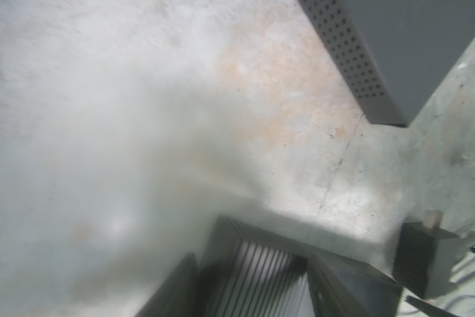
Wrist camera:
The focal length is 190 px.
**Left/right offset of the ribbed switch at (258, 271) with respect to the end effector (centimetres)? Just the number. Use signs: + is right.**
0.3

